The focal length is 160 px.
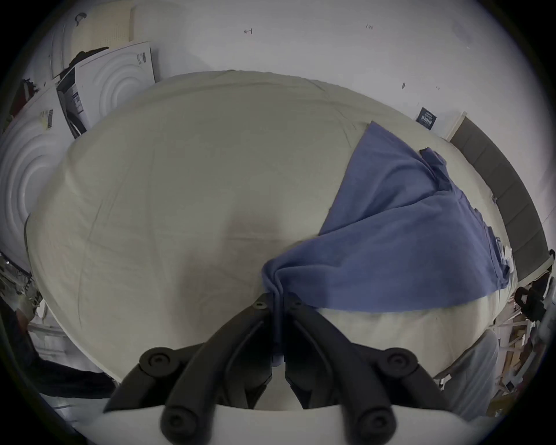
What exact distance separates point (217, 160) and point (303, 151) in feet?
0.365

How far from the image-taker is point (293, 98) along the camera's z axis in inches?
11.13

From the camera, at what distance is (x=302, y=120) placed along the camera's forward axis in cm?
24.7

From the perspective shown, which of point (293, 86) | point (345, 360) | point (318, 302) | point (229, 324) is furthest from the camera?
point (293, 86)

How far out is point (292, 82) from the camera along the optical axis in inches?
13.65

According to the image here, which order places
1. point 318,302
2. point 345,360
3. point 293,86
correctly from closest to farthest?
point 345,360, point 318,302, point 293,86

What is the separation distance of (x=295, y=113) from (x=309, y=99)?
11.8 cm

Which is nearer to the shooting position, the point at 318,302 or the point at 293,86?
the point at 318,302

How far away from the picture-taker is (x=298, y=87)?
13.17 inches

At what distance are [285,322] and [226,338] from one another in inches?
1.54

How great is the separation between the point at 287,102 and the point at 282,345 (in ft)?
1.163

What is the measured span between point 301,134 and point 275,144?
62 mm

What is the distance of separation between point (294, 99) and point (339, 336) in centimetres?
38.4

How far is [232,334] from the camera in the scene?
0.202ft

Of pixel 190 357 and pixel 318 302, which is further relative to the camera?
pixel 318 302

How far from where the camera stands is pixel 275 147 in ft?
0.613

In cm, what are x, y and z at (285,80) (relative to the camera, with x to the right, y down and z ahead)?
(2.0, -38.4, 33.5)

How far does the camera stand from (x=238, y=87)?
23.2 centimetres

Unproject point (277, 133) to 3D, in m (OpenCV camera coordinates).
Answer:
(-0.001, -0.122, 0.202)

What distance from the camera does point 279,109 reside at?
236 millimetres

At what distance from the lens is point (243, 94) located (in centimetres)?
22.4

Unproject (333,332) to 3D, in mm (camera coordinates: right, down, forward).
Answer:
(25, 50, 62)

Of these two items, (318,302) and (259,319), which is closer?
(259,319)
